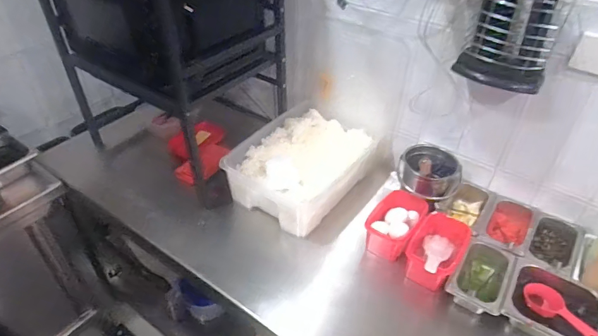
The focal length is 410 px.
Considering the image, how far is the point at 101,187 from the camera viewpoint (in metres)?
1.324

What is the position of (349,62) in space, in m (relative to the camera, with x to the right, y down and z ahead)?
(0.138, -0.289, 1.119)

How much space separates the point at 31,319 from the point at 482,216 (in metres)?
1.453

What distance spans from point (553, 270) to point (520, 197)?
0.218 m

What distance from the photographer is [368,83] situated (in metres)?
1.116

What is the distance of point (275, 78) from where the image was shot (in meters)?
1.111

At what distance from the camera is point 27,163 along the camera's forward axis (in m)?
1.151

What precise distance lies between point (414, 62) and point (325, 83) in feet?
0.975

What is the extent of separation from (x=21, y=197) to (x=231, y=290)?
653 mm

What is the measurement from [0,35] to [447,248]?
62.75 inches

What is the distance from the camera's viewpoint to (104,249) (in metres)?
1.530

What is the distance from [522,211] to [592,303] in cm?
24.5

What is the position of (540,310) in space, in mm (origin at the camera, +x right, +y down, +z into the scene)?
(488, 288, 822)

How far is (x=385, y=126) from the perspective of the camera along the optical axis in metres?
1.150

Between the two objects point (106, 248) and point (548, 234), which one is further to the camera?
point (106, 248)

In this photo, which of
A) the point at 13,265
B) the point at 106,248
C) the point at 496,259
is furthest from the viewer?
the point at 106,248

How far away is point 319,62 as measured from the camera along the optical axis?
1.170 metres

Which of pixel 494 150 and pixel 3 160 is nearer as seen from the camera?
pixel 494 150

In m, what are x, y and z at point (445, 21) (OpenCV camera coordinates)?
(0.318, -0.318, 0.881)

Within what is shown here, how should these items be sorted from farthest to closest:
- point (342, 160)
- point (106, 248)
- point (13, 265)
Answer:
point (106, 248) > point (13, 265) > point (342, 160)

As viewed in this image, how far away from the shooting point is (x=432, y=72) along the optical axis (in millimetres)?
954

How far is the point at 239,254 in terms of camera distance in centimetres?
111.6

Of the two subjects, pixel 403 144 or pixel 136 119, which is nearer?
pixel 403 144
